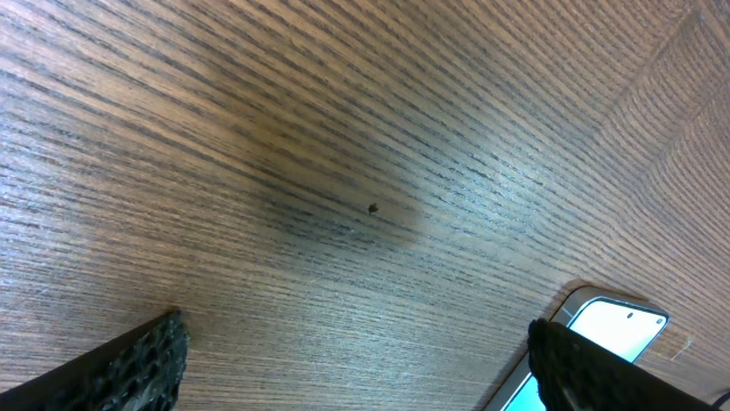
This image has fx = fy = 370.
Suppose you drive the end effector forward by 10cm. Would you still come up short of the phone? Write 1 for yes and 0 for no.
0
how far sideways is the phone from the tool tip
Right: 11.2cm
